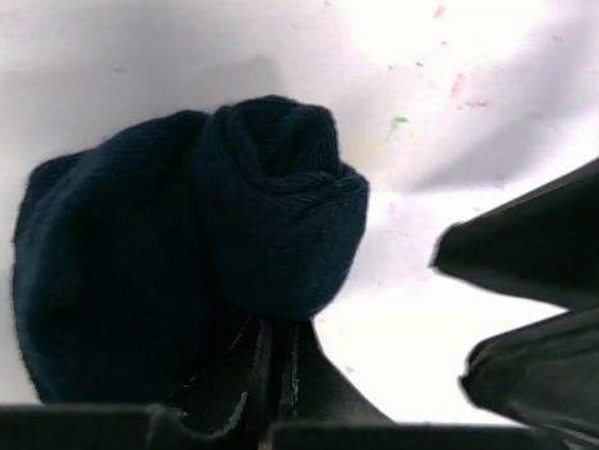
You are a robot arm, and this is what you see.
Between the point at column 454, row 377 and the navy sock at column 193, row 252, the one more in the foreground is the navy sock at column 193, row 252.
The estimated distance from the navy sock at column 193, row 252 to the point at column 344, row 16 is 8.4cm.
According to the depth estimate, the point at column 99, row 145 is 12.2cm from the camera.
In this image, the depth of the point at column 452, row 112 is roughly 19.2cm.
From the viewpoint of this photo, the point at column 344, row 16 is 15.4cm away.
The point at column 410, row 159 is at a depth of 18.5cm.
